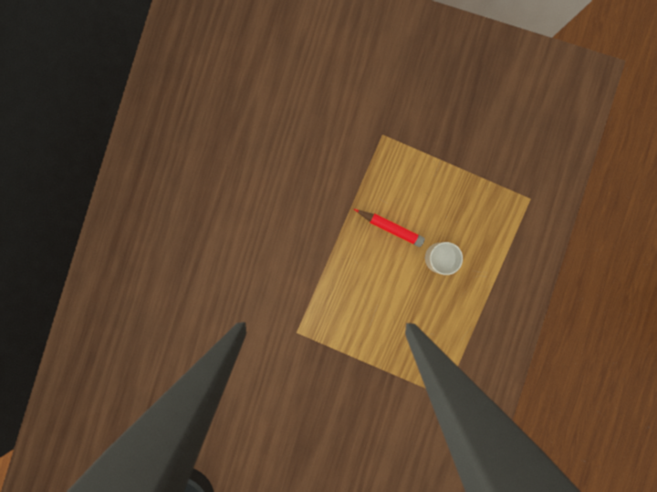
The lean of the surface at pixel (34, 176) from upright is 0°.
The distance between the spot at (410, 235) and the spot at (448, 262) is 6.6 cm.
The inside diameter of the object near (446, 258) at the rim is 3.9 cm.
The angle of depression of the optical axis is 90°.
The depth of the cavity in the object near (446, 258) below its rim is 1.9 cm.
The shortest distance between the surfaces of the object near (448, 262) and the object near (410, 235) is 1.2 cm.
